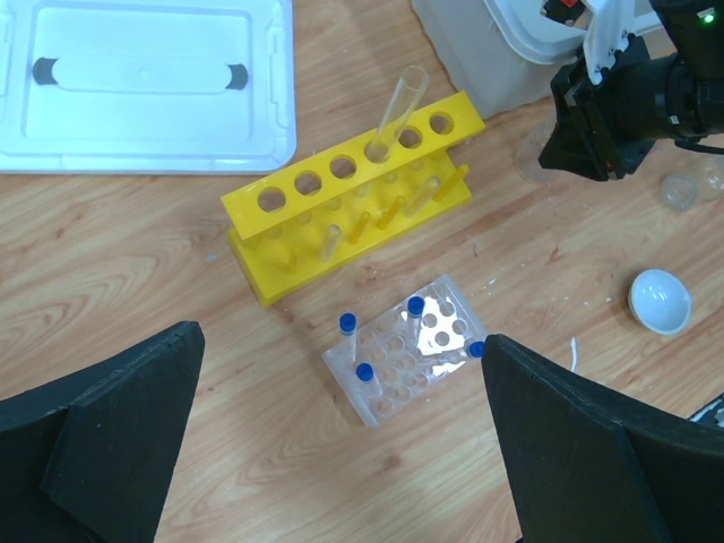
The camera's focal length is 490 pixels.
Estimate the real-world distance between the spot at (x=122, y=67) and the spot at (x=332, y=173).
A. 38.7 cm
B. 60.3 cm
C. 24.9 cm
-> C
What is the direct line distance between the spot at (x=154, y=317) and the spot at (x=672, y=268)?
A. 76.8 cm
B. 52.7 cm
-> B
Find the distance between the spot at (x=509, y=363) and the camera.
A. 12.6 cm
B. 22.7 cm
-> A
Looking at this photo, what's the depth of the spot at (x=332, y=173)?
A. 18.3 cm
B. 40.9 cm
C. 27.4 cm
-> B
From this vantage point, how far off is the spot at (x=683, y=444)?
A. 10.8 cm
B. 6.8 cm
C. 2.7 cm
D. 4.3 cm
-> B
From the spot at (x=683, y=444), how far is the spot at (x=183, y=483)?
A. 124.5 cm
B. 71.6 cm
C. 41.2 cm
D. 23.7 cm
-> C
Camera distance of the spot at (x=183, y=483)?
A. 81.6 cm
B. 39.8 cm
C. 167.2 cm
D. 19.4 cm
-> B
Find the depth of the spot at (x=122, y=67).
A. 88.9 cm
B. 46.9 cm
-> B
